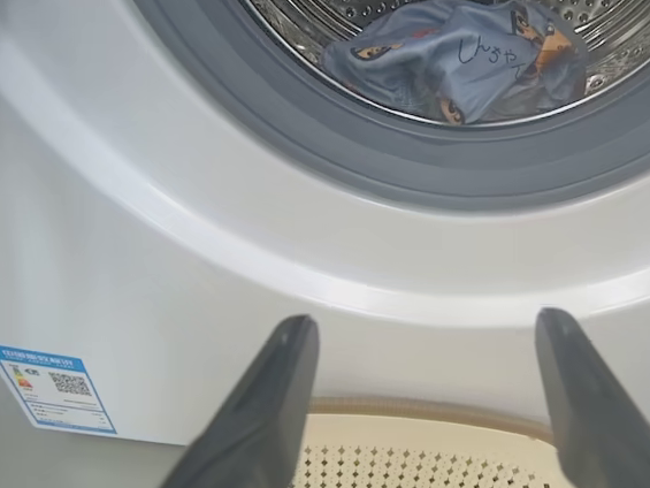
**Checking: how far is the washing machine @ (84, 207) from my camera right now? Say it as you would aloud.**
Thirty-three centimetres.

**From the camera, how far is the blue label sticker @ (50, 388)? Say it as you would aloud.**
Forty-seven centimetres.

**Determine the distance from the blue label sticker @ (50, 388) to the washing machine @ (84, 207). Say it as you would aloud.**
Twenty centimetres.

